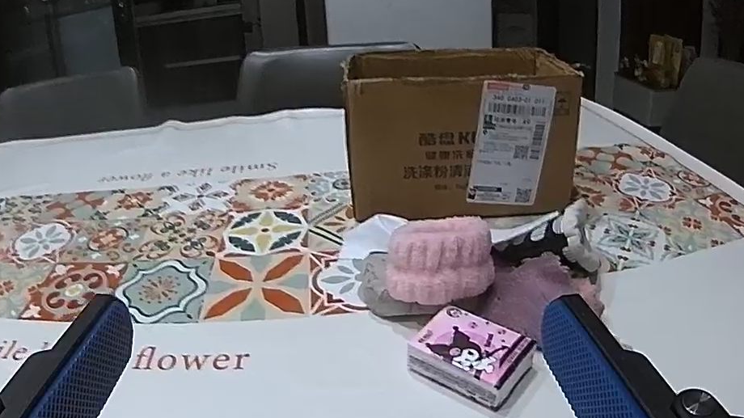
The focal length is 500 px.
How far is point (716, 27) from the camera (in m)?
2.31
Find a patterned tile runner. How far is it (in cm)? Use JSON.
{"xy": [245, 247], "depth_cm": 48.0}
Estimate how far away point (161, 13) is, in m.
3.58
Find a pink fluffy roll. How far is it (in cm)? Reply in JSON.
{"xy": [438, 262], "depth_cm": 32.8}
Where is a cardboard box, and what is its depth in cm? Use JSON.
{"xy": [447, 130], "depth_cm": 46.0}
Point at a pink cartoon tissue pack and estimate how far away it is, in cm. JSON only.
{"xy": [465, 353], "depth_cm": 28.5}
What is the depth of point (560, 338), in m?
0.10
